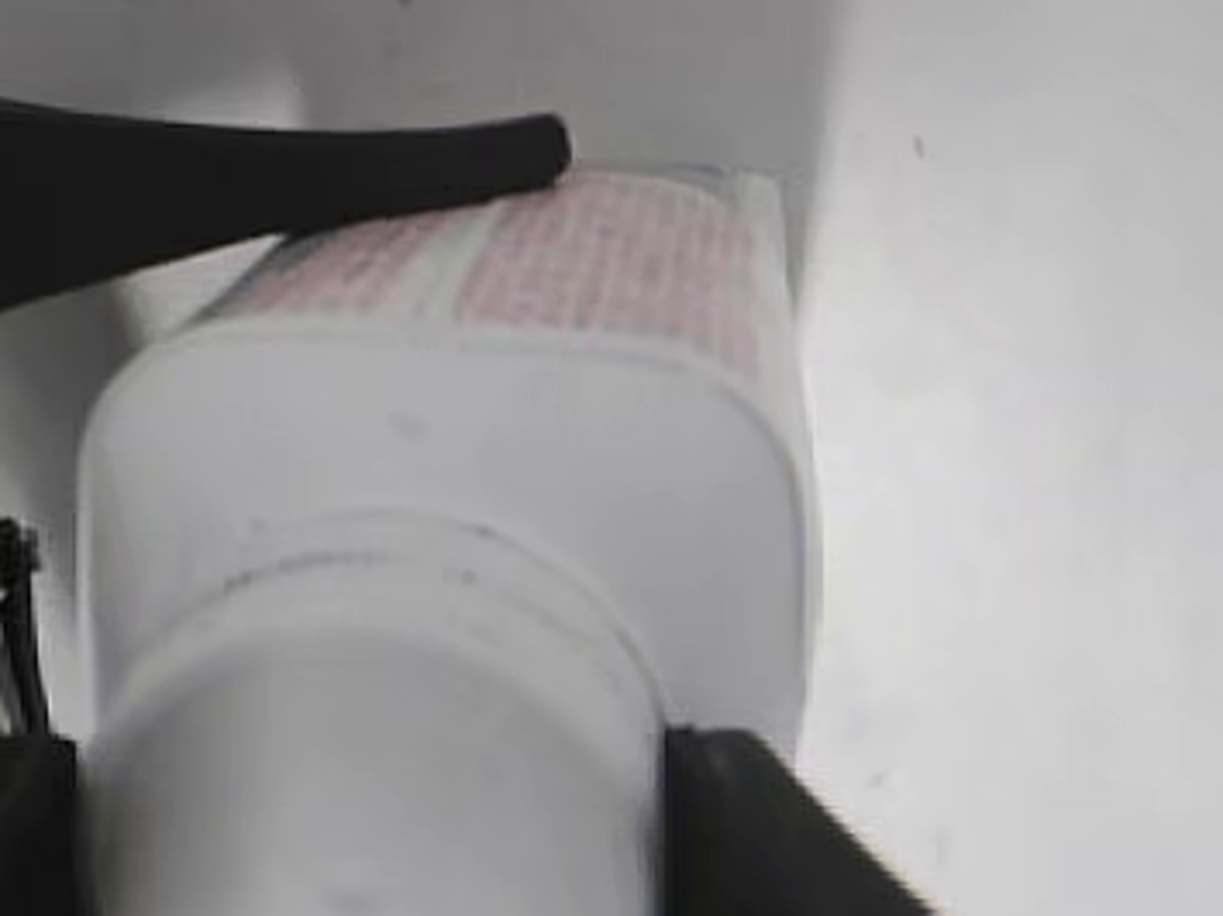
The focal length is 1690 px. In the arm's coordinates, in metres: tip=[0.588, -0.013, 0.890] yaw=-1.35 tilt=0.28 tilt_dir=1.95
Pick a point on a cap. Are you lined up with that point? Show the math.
Cap: pixel (370, 897)
Going straight down, the gripper lands at: (377, 859)
Offset right in the picture ≈ 0.003 m
Offset up in the picture ≈ 0.011 m (measured in the arm's xy plane; from this camera angle, the point appears below the landing spot)
Picture right, in the arm's axes = (cos(yaw), sin(yaw)) = (cos(-1.35), sin(-1.35)) = (0.219, -0.976)
Picture up, in the arm's axes = (-sin(yaw), cos(yaw)) = (0.976, 0.219)
Move = offset right * picture right + offset up * picture up = 0.003 * (0.219, -0.976) + 0.011 * (0.976, 0.219) = (0.011, -0.001) m
Target = tip + move = (0.588, -0.013) + (0.011, -0.001) = (0.599, -0.014) m
Distance to move = sqrt(0.011^2 + (-0.001)^2) = 0.011 m
Lined up (within 0.02 m)? 0.011 < 0.02, so yes
